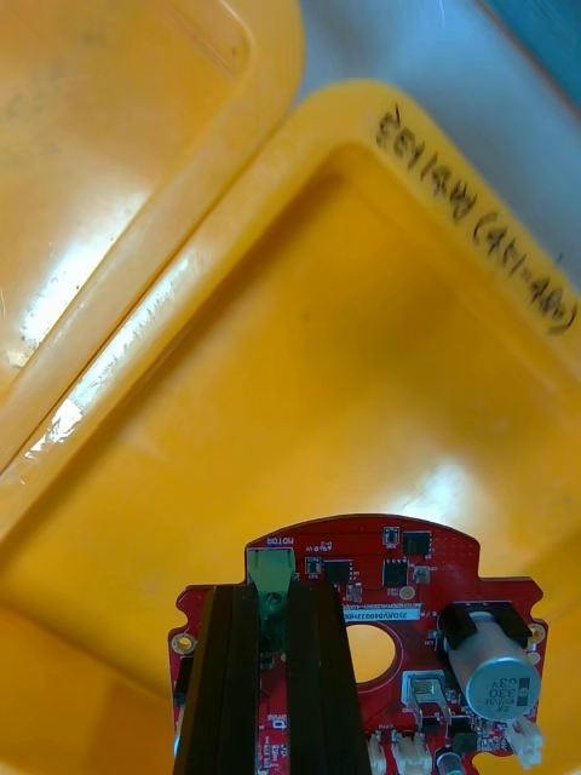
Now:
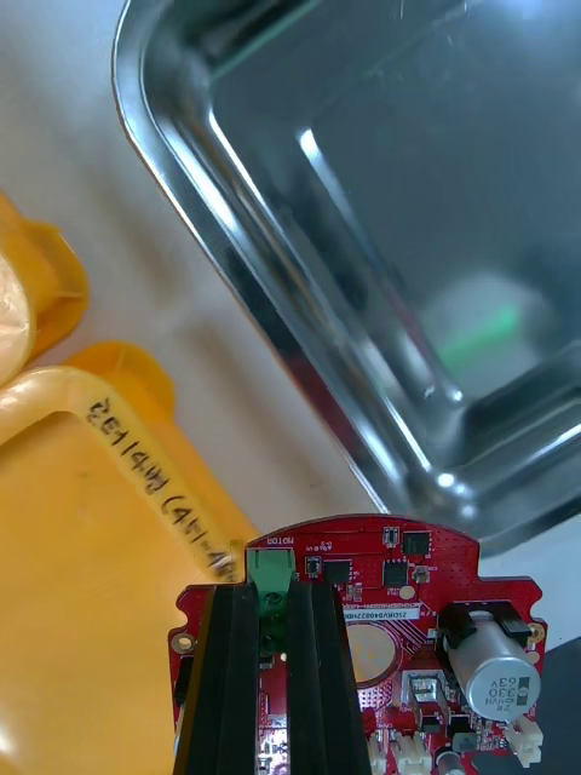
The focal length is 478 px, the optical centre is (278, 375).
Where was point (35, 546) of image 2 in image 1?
[269, 411]
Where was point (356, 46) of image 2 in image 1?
out of view
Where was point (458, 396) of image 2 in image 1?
out of view
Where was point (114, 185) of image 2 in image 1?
out of view
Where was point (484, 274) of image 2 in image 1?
out of view
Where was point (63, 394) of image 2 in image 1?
[346, 115]
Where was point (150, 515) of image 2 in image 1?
[384, 342]
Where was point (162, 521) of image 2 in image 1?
[474, 255]
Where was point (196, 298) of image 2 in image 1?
[396, 62]
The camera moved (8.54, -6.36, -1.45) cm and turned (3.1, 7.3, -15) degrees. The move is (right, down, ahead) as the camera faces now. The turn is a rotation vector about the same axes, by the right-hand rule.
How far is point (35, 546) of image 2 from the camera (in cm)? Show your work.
Same point in image 1: (269, 411)
Lens distortion: small
Without the rotation = (269, 411) rotated by (-3.1, -7.3, 15) degrees = (195, 426)
Shift in x = 195 - 35 = 160 px
Pixels from centre = 195 - 278 = -83 px
Depth = (focal length * move right - pixels from centre * move ahead) / shift = (478 * 8.54 - (-83) * (-1.45)) / 160 = (4082.12 - 120.35) / 160 = 3961.77 / 160 = 24.8 cm
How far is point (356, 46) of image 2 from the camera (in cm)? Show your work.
Same point in image 1: out of view, so can't triangulate
Depth by eye: about 17.7 cm
